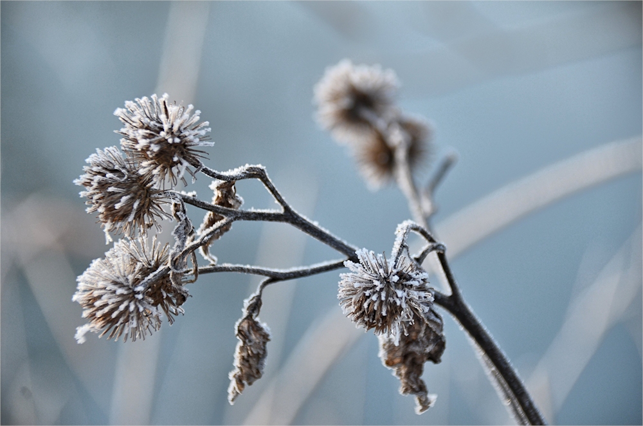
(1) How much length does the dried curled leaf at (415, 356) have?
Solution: Roughly 2.6 cm.
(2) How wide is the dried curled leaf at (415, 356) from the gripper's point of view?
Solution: Roughly 1.6 cm.
